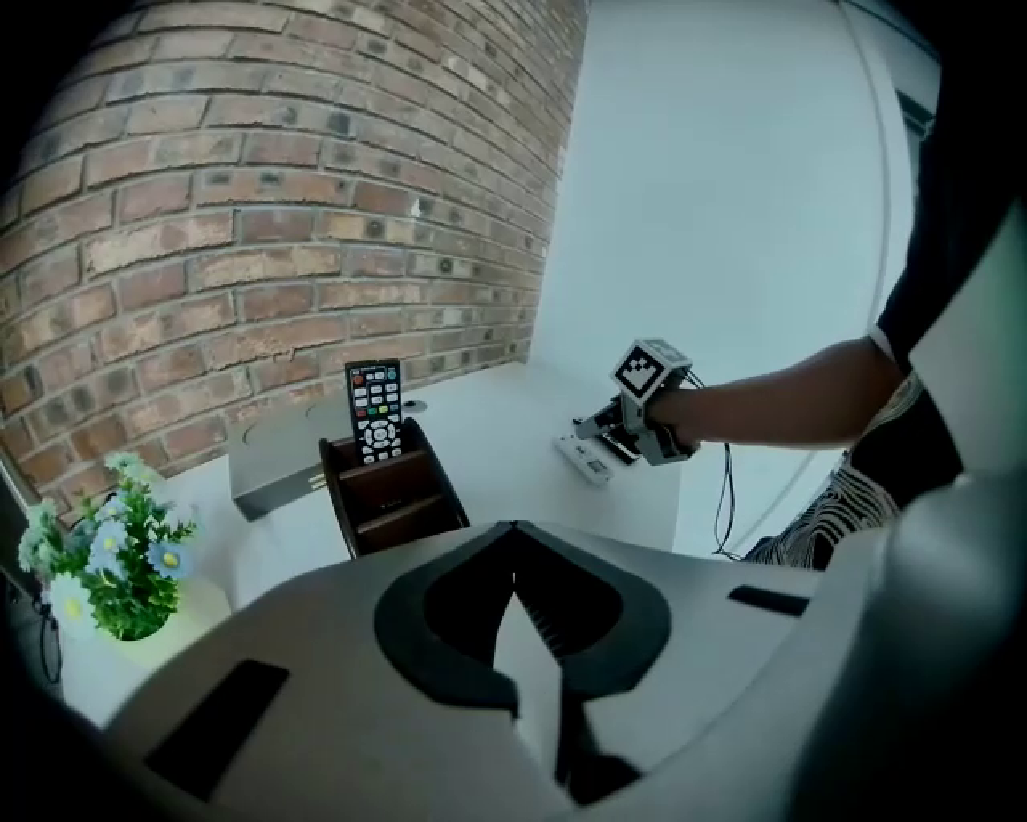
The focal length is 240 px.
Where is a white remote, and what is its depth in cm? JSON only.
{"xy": [575, 450], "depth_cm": 43.8}
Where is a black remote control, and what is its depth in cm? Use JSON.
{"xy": [373, 381], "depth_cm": 20.0}
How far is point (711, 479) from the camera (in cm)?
63.9
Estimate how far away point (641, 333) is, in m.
0.691
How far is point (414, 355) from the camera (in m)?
0.540
